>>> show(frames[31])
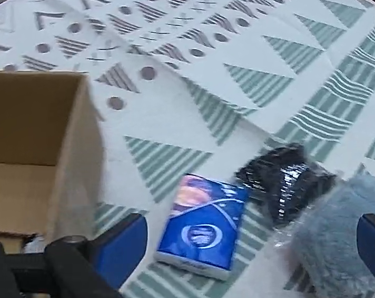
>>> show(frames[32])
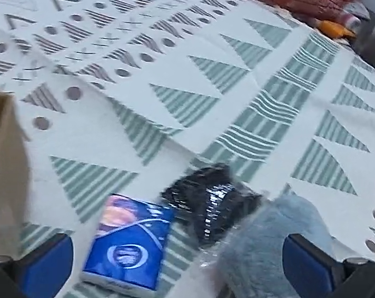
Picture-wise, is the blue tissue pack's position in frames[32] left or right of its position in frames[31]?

left

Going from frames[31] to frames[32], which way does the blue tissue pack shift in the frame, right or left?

left

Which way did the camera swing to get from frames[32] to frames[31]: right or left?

left

